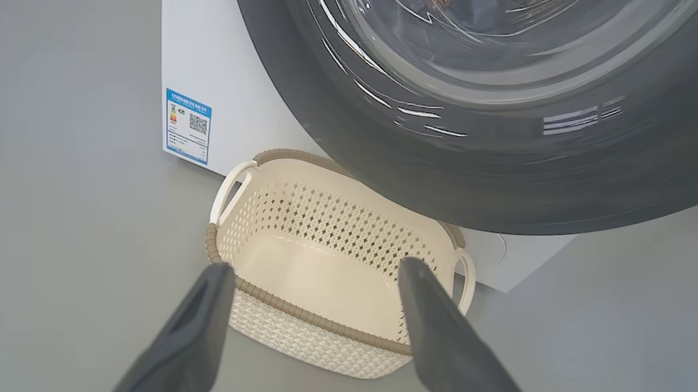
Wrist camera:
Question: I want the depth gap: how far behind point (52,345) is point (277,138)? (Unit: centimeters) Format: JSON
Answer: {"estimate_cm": 12.9}

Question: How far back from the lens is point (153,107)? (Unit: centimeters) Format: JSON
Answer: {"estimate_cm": 64.0}

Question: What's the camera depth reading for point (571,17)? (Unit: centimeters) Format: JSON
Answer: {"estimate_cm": 37.4}

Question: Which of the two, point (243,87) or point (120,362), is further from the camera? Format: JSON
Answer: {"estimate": "point (243,87)"}

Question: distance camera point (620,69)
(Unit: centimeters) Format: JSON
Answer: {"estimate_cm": 36.1}

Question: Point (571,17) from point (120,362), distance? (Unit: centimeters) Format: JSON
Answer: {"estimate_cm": 53.9}

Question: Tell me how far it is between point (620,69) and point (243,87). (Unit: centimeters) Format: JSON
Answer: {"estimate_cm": 37.4}

